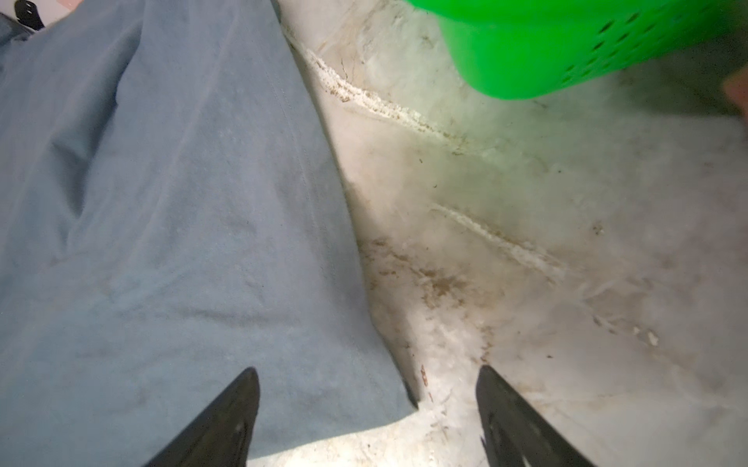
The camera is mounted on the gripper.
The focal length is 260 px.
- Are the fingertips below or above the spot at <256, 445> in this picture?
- above
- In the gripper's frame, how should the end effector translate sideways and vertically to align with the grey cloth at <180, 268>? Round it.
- left: 14 centimetres, down: 2 centimetres
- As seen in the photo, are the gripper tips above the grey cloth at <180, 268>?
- no
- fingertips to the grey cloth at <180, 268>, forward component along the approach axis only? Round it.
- 10 centimetres
